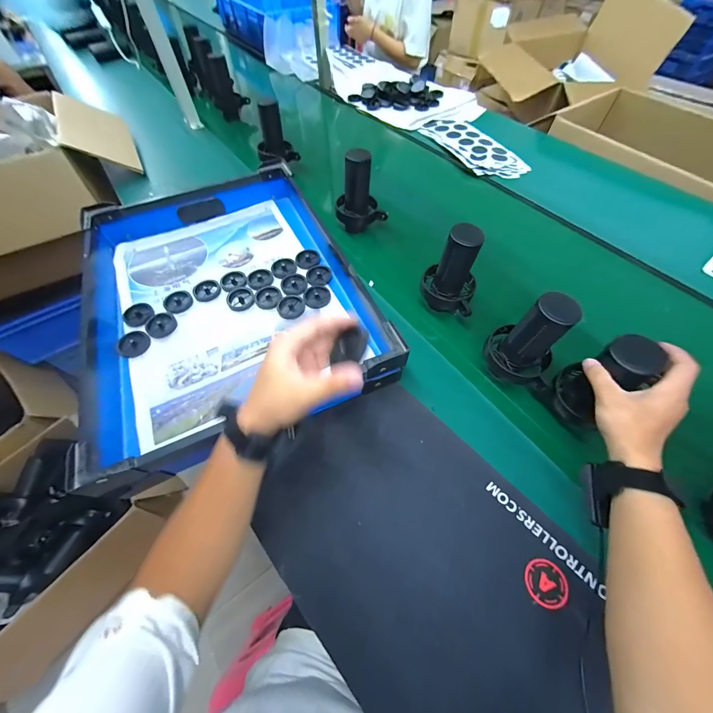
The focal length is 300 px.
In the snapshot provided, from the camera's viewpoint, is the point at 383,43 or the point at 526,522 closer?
the point at 526,522

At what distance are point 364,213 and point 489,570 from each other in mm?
682

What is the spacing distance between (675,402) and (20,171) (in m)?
1.560

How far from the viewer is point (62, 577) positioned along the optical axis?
70.9cm

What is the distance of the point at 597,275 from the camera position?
2.416 feet

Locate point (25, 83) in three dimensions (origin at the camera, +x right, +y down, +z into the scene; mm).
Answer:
(-1557, -1286, 1428)

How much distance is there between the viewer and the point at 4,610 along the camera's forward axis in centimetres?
73.4

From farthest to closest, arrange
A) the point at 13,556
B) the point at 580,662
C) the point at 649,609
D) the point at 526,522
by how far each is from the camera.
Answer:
the point at 13,556 → the point at 526,522 → the point at 580,662 → the point at 649,609

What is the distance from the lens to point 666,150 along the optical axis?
101.9cm

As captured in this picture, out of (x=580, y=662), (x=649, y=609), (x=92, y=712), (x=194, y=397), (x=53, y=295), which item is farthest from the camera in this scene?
(x=53, y=295)

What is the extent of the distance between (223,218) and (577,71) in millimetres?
1882

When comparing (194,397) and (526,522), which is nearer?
(526,522)

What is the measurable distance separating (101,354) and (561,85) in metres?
1.738

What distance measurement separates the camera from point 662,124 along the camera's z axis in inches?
39.29

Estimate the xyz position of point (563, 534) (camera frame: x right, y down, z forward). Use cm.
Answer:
(26.7, 22.9, 39.1)

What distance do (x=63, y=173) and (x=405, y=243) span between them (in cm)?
116.1

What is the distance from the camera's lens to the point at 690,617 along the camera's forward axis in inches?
9.29

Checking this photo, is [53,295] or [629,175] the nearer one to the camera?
[629,175]

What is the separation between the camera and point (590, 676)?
0.992 feet

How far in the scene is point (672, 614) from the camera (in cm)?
24.1

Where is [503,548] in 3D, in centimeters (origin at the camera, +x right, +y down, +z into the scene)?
(18.7, 24.6, 38.8)

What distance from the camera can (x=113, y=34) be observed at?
1.044 meters

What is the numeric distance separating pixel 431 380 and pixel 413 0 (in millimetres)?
1515
